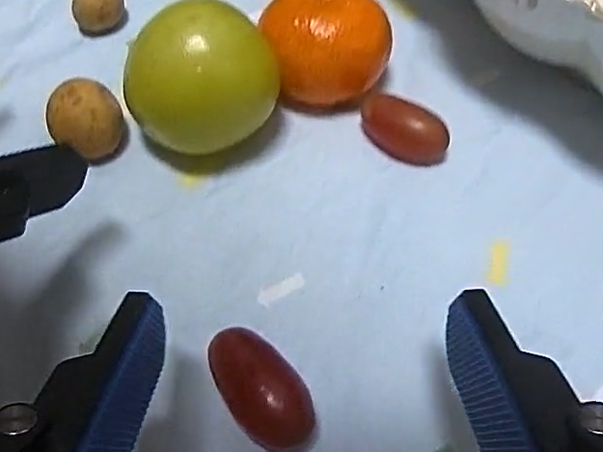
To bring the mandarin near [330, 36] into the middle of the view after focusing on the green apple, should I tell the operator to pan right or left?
right

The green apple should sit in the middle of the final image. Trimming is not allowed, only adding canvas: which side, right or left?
left

